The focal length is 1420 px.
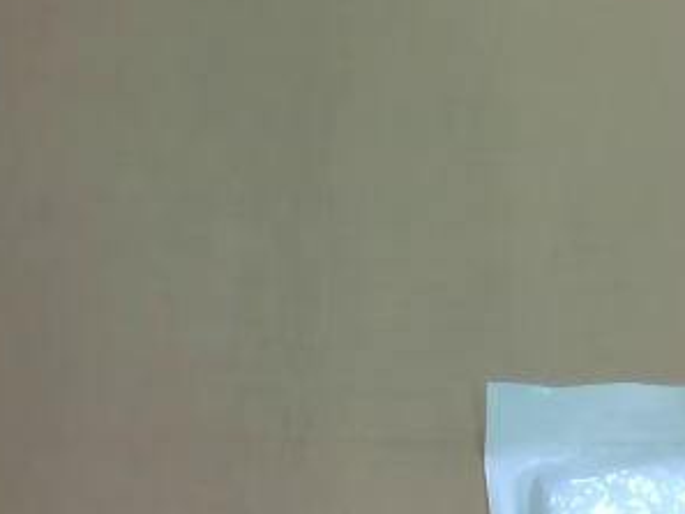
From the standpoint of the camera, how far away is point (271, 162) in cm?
41.3

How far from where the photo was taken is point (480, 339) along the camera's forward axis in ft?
1.272

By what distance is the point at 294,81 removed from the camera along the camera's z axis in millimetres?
425

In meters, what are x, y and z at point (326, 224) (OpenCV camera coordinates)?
(-0.005, -0.009, 0.404)

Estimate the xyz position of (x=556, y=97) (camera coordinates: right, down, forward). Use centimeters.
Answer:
(6.4, -4.7, 42.0)

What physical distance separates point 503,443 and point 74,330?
0.119 m

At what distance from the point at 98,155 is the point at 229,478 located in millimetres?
105

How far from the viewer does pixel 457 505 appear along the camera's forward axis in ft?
1.210

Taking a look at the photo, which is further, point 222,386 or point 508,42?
point 508,42

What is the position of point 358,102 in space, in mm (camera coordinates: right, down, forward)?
(5, -46, 421)

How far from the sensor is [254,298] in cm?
39.5

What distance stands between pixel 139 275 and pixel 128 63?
7.1 centimetres

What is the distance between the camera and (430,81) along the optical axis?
424mm

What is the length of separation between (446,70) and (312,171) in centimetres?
5.3

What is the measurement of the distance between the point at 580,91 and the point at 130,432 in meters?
0.163

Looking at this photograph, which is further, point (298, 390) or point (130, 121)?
point (130, 121)

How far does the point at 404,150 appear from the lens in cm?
41.3

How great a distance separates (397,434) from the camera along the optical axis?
37.7 cm

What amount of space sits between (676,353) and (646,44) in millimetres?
100

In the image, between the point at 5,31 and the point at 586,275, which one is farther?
the point at 5,31

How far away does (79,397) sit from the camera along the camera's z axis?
38.4 centimetres
